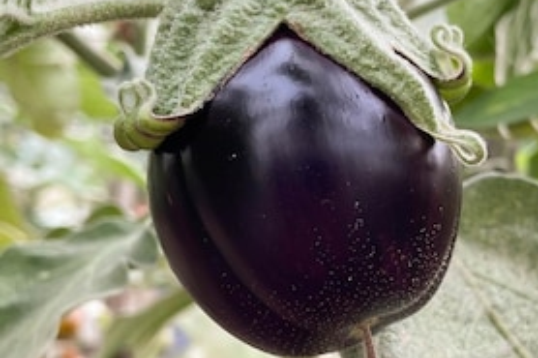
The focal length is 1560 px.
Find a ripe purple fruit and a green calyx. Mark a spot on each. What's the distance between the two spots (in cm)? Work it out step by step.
Ripe purple fruit: pixel (304, 206), depth: about 38.5 cm
Green calyx: pixel (291, 0), depth: about 39.9 cm
Difference in the image plane: about 5.3 cm
Depth difference = 39.9 - 38.5 = 1.4 cm
Total distance = sqrt(difference in the image plane^2 + depth difference^2) = sqrt(5.3^2 + 1.4^2) = 5.5 cm
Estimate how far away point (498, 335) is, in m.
0.458
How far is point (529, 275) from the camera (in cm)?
48.3
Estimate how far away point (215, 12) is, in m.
0.403
